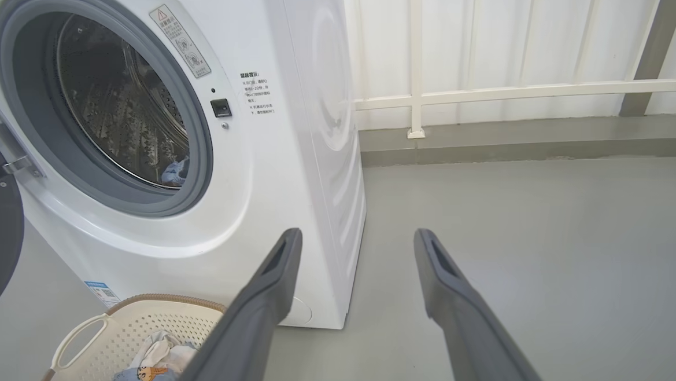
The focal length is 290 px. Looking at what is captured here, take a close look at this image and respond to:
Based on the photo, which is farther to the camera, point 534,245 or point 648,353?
point 534,245

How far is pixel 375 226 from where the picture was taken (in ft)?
2.635

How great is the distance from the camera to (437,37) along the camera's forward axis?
3.142 feet

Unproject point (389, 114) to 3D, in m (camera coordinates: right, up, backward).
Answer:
(0.210, 0.310, -1.150)

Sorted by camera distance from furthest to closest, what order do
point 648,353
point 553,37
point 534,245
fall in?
point 553,37, point 534,245, point 648,353

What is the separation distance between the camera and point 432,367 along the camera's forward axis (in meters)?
0.466

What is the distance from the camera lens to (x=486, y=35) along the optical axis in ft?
3.054

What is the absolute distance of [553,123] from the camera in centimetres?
104.9

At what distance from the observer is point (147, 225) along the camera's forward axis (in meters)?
0.496

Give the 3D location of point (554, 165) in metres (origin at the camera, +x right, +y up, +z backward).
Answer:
(0.718, 0.081, -0.901)

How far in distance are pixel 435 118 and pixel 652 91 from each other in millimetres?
747

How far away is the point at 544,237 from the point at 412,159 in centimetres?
51.1

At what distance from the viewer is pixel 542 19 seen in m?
0.879

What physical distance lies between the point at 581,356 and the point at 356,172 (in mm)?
540

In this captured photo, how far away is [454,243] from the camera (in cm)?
69.8

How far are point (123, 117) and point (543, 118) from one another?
136.5 cm

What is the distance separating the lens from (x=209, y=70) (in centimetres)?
32.7

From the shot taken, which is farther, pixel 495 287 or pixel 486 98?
pixel 486 98

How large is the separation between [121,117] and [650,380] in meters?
1.031

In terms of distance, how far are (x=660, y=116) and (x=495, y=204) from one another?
858 millimetres

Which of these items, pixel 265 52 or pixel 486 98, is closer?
pixel 265 52

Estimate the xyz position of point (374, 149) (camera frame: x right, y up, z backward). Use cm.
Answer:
(13.9, 15.5, -107.8)

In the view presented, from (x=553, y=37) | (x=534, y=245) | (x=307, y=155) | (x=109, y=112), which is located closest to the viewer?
(x=307, y=155)
